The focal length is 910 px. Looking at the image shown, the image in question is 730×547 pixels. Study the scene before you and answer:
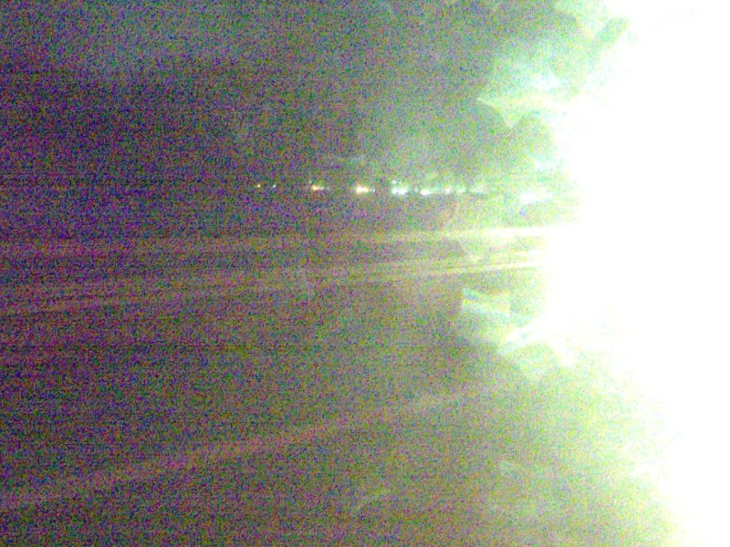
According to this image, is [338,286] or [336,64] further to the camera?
[336,64]

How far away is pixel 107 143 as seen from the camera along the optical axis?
13.5 meters

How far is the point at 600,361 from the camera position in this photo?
965 cm

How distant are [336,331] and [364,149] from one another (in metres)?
10.1

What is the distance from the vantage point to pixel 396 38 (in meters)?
20.3

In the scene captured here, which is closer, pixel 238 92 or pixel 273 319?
pixel 273 319

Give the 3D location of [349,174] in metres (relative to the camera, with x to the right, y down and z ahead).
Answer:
(-0.32, -2.12, 20.40)

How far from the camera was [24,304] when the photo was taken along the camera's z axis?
8858mm

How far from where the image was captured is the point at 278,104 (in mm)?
20889

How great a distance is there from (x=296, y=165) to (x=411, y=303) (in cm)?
736

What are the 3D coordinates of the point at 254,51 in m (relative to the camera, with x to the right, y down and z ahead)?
(-2.74, -5.41, 22.62)

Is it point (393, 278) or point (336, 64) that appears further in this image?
point (336, 64)

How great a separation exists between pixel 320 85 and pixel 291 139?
294cm

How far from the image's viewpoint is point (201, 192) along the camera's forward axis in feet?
69.8

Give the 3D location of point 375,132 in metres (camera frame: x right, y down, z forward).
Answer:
(0.26, -3.24, 22.01)

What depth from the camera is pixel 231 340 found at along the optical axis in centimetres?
1058

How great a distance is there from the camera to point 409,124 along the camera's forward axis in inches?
859

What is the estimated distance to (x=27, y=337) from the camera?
8.56 meters

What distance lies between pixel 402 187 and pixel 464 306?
25.9ft

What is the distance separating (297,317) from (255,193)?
1013 centimetres

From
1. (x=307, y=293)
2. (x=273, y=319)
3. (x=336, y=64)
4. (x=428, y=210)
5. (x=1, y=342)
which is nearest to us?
(x=1, y=342)

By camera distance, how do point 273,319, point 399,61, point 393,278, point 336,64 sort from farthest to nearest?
point 399,61
point 336,64
point 393,278
point 273,319

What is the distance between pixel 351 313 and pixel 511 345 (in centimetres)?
263
